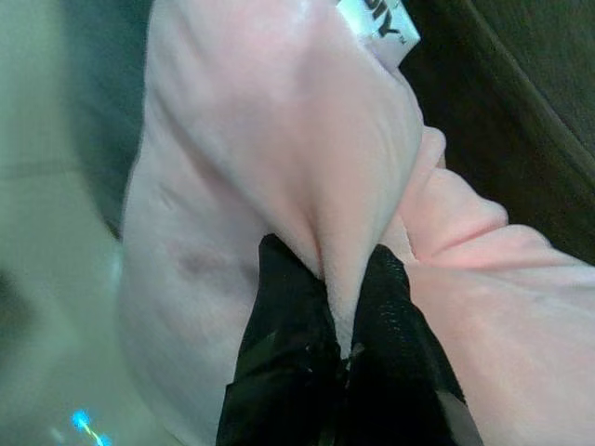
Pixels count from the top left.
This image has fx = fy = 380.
[request] Give me the depth of pixel (261, 177). Measure in centimeters.
[reply] 8.4
[request] Which of pixel (390, 268) and pixel (482, 373) is the camera farther from?
[reply] pixel (482, 373)
[request] Pixel (539, 274) is it farther from camera than pixel (228, 64)?
[reply] Yes.
[request] What's the distance to pixel (527, 407) from the camera position in centimeters?
[reply] 9.2
[request] Camera-to-pixel (371, 25) range in centimeters?
[reply] 9.4
